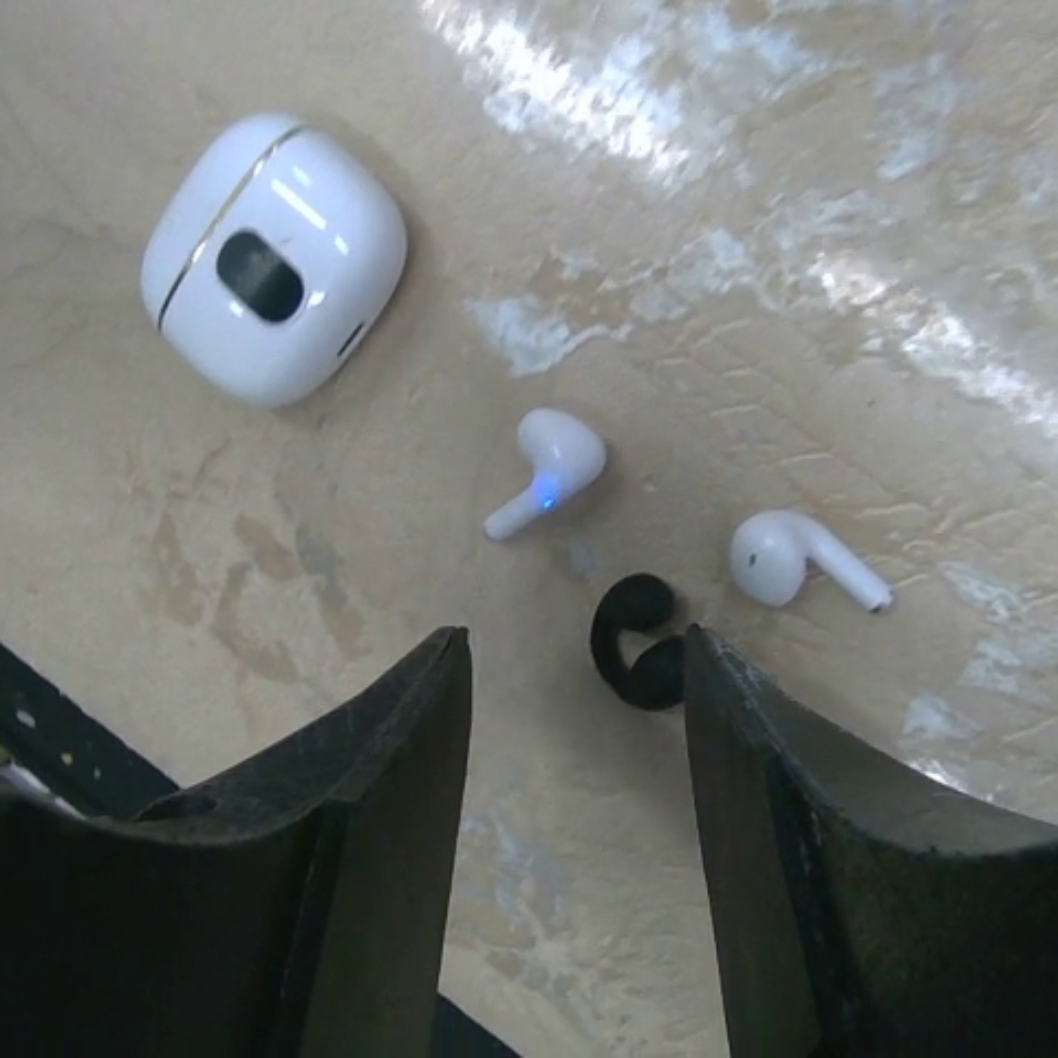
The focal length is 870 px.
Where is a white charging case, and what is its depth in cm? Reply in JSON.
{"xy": [274, 254], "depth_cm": 16.2}
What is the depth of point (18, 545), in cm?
21.5
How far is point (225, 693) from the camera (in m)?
0.21
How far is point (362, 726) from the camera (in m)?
0.10
